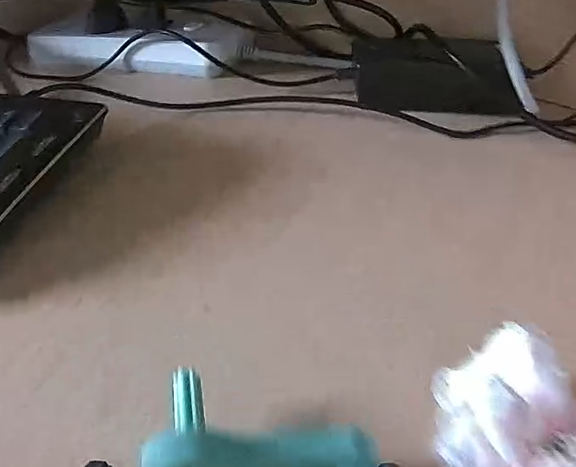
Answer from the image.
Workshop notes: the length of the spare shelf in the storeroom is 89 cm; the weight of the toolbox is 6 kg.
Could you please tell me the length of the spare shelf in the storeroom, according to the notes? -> 89 cm
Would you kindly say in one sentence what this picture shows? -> It shows a light-brown surface with cables and a power strip at the back, part of a dark keyed object on the left, and a teal-green object and a fluffy pale item near the front.
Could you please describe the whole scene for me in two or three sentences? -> The view looks across a plain light-brown surface, with tangled black cables, a white power strip and a black box-shaped item along the back. The corner of a dark object with buttons or keys comes in from the left. At the bottom there is a blurry teal-green object with a thin upright part near its left end, and a fluffy white and pinkish item sits at the lower right.
What's the distance to the point @ [257, 462] from the camera position? -> 17.5 cm
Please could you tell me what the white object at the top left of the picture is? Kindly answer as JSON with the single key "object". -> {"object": "power strip"}
So how far away from us is the power strip @ [139, 52] in this picture? -> 45.9 cm
